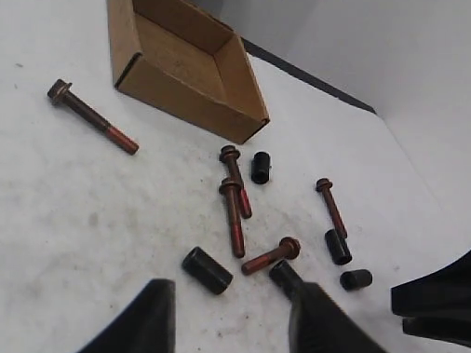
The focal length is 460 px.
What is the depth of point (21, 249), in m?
0.248
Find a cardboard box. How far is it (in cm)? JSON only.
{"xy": [178, 61], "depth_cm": 49.4}
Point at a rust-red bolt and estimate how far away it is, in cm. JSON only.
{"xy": [230, 187], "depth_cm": 39.4}
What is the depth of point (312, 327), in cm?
9.8
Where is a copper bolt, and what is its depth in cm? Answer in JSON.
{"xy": [289, 248], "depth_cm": 39.7}
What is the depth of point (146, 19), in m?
0.505
